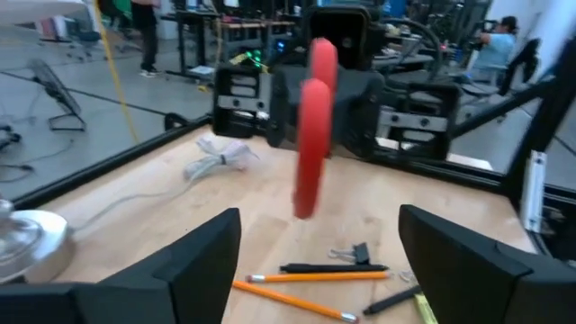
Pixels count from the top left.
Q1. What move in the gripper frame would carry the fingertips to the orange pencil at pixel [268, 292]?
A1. left by 36 mm, down by 198 mm, forward by 169 mm

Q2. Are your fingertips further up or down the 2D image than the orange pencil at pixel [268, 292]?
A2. up

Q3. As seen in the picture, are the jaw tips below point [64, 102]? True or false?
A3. true

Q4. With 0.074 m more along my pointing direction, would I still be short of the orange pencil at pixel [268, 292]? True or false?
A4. true

